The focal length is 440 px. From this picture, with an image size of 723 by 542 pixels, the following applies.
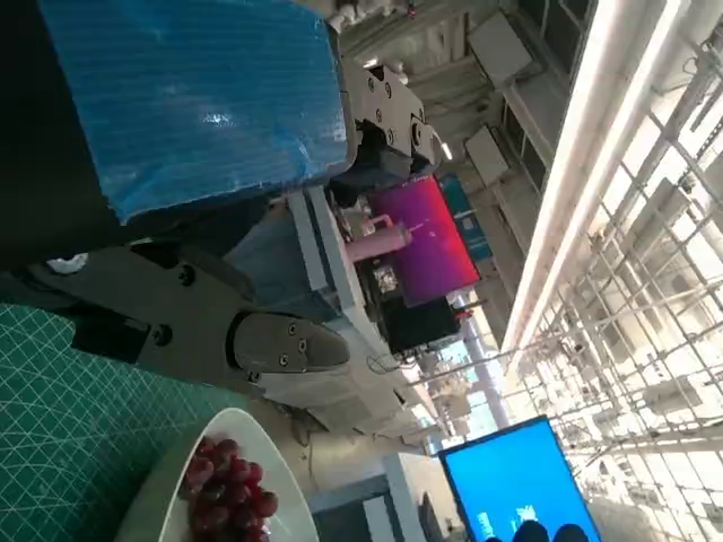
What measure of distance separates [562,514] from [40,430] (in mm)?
1414

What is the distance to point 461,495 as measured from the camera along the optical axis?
1.338 metres

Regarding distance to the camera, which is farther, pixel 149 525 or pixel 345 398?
pixel 345 398

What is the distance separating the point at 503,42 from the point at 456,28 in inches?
21.75

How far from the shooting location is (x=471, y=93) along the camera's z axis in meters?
4.863

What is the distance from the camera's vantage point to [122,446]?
0.293 meters

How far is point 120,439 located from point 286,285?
1.889m

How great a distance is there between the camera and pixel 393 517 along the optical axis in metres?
1.256

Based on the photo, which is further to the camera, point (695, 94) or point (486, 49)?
point (486, 49)

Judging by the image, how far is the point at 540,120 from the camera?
3.904 m

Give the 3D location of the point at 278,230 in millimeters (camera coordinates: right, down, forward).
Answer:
(-419, -221, 2286)

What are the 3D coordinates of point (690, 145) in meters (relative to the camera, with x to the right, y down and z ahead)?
(2.179, -0.848, 2.887)

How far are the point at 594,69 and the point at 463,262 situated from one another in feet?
5.986

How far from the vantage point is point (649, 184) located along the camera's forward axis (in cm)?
339.7

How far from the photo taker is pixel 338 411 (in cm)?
356.8

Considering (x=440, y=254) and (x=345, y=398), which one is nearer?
(x=440, y=254)

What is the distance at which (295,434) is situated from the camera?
3045mm
